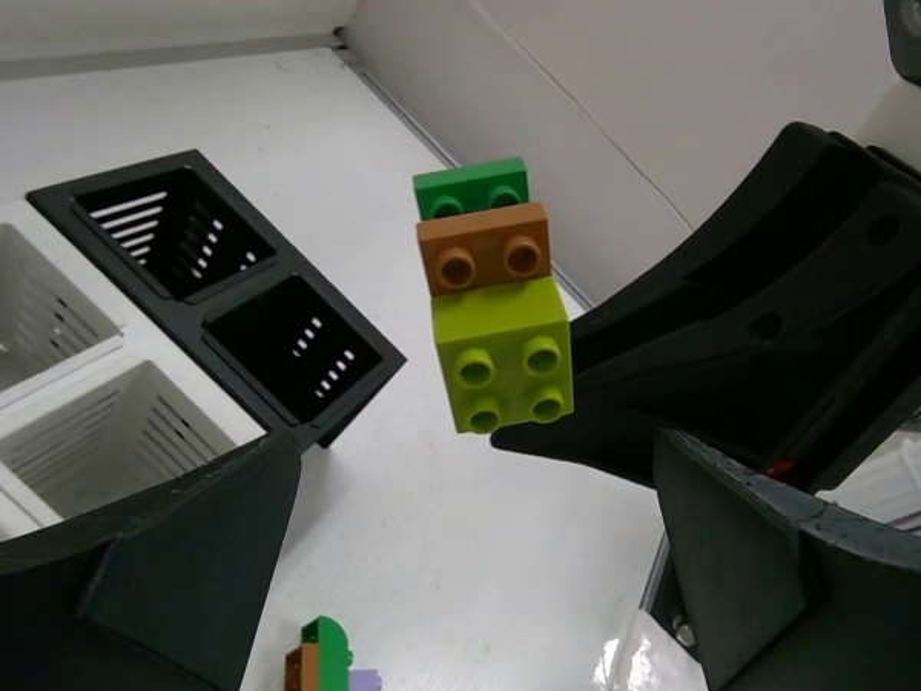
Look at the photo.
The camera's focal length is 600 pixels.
Question: After turning the image 90 degrees clockwise, is the green plastic brick located at (502, 337) below or above the small purple brick located at (363, 682)?
A) above B) below
Answer: B

Question: If depth is the z coordinate along the optical axis, pointing away from the lens, is the depth of the small purple brick located at (363, 682) lower than that of the green plastic brick located at (502, 337)?
A) yes B) no
Answer: B

Question: Consider two claims. First: the small purple brick located at (363, 682) is farther from the lens than the green plastic brick located at (502, 337). Second: the green plastic brick located at (502, 337) is farther from the lens than the small purple brick located at (363, 682). Which one is correct, the second claim or the first claim?
A) the first claim B) the second claim
Answer: A

Question: Would a line sliding down from the top of the photo reach the small purple brick located at (363, 682) before the green plastic brick located at (502, 337)?
A) yes B) no
Answer: B

Question: If the gripper visits the small purple brick located at (363, 682) and then comes home, is the outward part of the trip rightward as seen from the wrist camera?
A) yes B) no
Answer: B

